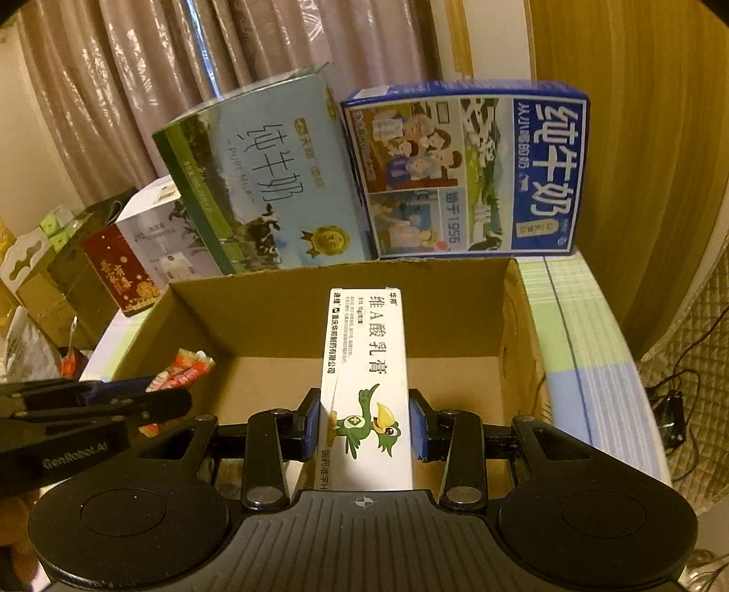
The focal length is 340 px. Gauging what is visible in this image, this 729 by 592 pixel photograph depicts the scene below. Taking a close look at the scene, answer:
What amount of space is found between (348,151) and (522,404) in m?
0.303

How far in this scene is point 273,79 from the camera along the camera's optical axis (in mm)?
301

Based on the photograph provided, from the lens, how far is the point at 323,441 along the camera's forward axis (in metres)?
0.119

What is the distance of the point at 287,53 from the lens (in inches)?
36.75

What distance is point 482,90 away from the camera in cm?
28.4

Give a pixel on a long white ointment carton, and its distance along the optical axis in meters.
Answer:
(365, 378), 0.137 meters

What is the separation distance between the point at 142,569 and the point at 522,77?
566 mm

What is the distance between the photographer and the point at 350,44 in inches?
35.57

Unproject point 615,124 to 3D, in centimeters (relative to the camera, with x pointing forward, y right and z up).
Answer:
(34.3, 37.5, 28.5)

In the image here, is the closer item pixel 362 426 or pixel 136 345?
pixel 362 426

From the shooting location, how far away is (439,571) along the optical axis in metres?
0.039

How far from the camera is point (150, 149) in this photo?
3.707 ft

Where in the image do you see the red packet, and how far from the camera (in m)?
(182, 367), 0.204 m

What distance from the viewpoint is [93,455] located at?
0.099 meters

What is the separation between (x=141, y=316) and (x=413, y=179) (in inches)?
19.57

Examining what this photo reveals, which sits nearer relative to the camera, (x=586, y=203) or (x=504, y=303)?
(x=504, y=303)

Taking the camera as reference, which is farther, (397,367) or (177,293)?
(177,293)

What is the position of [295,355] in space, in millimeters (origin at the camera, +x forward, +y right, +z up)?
(377, -76, -45)

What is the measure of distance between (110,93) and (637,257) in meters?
1.843
